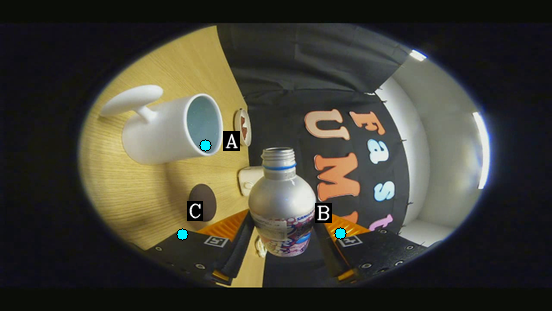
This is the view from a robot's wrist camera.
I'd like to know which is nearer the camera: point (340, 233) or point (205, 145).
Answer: point (340, 233)
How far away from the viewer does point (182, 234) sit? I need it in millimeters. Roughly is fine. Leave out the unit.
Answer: 68
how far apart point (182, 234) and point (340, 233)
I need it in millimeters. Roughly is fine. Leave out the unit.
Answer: 117
